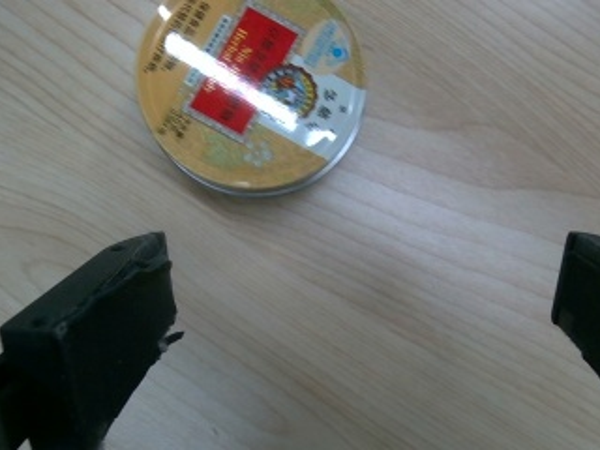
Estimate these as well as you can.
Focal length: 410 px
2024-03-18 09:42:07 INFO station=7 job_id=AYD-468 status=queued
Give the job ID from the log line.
The job ID is AYD-468.
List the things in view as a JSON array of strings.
["round tin", "wooden surface", "left gripper finger", "right gripper finger"]
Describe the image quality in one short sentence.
The image is a little soft and grainy, with a bright streak of glare near the top.
what is distance of the tin at (x=252, y=92) to the camera
122 millimeters
At what distance from the camera does the spot at (x=349, y=336) appear?
141 millimeters
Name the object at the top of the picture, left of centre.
A round tin with a gold, red and white lid
